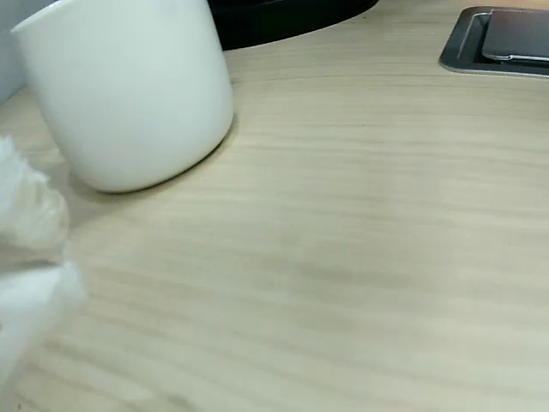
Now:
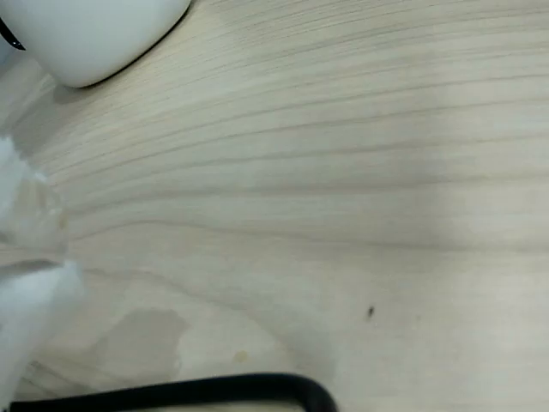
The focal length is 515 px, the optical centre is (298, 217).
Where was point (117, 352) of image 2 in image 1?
out of view
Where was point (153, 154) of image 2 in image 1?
[150, 332]
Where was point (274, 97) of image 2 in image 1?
[278, 327]
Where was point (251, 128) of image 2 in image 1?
[248, 356]
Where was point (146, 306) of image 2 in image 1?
out of view
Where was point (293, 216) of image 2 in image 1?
out of view
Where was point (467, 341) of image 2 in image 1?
out of view
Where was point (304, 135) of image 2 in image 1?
[295, 391]
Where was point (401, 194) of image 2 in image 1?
out of view
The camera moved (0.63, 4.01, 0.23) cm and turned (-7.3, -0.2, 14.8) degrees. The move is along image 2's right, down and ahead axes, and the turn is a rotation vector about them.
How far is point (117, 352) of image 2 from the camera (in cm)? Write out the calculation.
In image 1: out of view, so can't triangulate
Depth by eye ≈ 9.2 cm
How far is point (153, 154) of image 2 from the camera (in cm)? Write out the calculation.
In image 1: (150, 332)
Lens distortion: too large to triangulate
Depth by eye ≈ 13.1 cm
